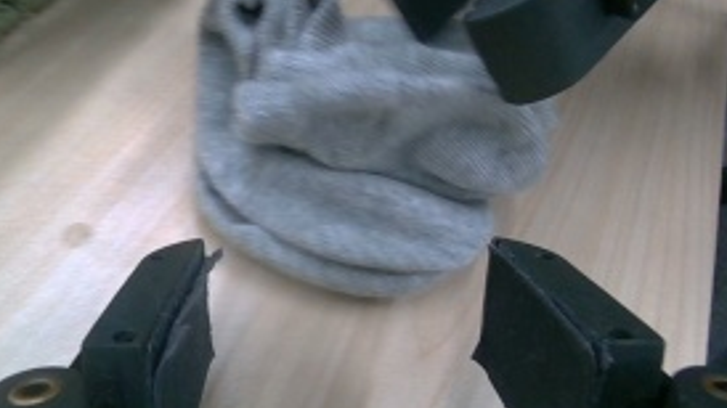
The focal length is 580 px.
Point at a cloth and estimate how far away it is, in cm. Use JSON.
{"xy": [364, 139], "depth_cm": 12.1}
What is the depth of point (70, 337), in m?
0.115
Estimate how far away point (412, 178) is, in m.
0.129
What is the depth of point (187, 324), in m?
0.081
